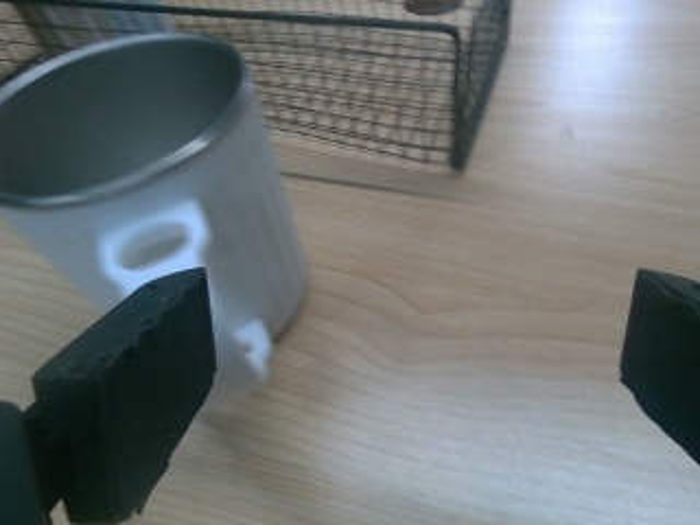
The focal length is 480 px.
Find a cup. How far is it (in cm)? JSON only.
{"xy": [117, 158], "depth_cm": 18.3}
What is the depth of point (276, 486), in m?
0.167
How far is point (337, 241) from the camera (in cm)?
23.5
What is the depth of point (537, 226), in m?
0.227
